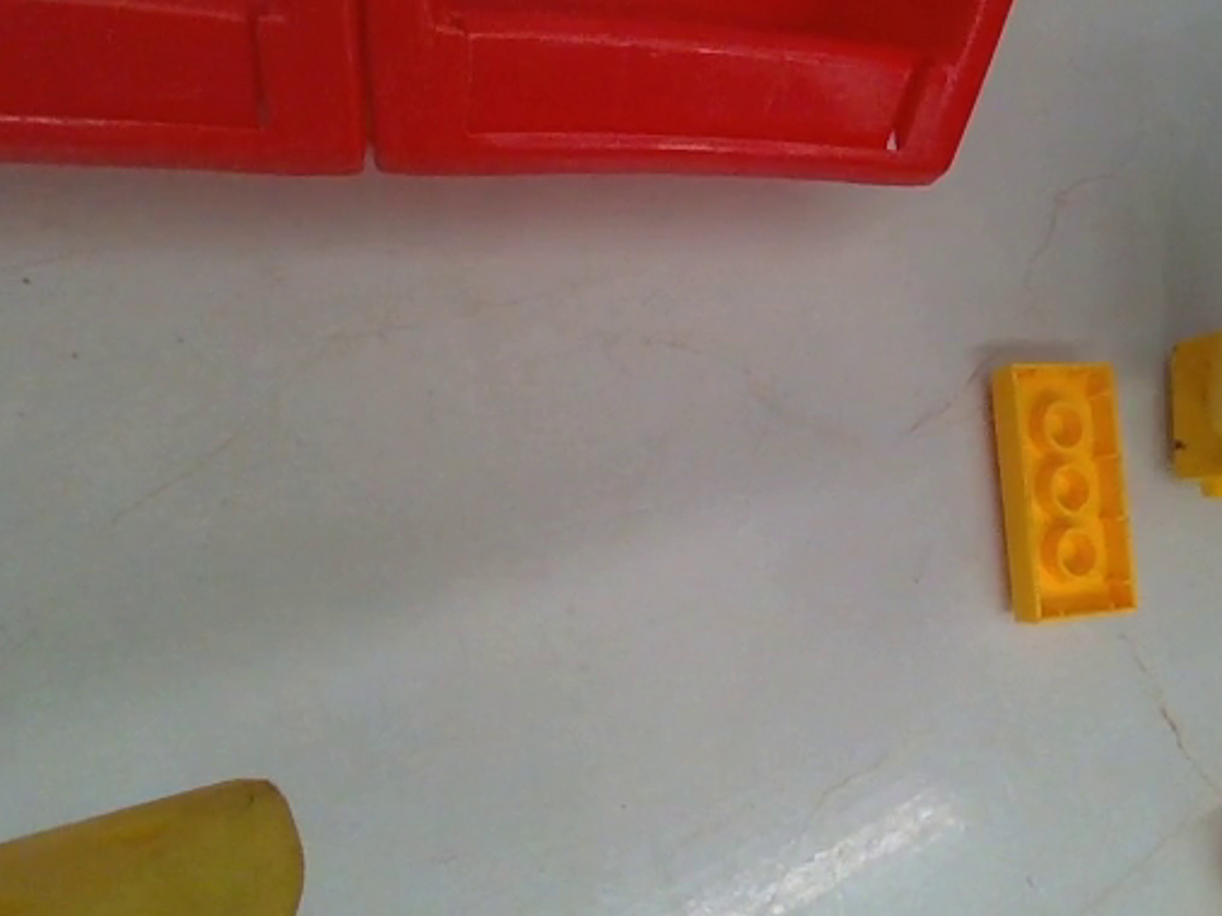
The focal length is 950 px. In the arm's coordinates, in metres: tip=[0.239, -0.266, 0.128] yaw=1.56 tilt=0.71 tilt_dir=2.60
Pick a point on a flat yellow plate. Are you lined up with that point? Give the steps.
Flat yellow plate: pixel (1064, 490)
Spot straight below the gripper: (549, 721)
Offset right in the picture ~ 0.127 m
Offset up in the picture ~ 0.051 m
Picture right, in the arm's axes = (cos(yaw), sin(yaw)) = (cos(1.56), sin(1.56)) = (0.011, 1.000)
Picture up, in the arm's axes = (-sin(yaw), cos(yaw)) = (-1.000, 0.011)
Move = offset right * picture right + offset up * picture up = 0.127 * (0.011, 1.000) + 0.051 * (-1.000, 0.011) = (-0.050, 0.128) m
Target = tip + move = (0.239, -0.266) + (-0.050, 0.128) = (0.189, -0.138) m
Length of the move = sqrt((-0.050)**2 + 0.128**2) = 0.137 m
Lined up (within 0.02 m)? 0.137 >= 0.02, so no
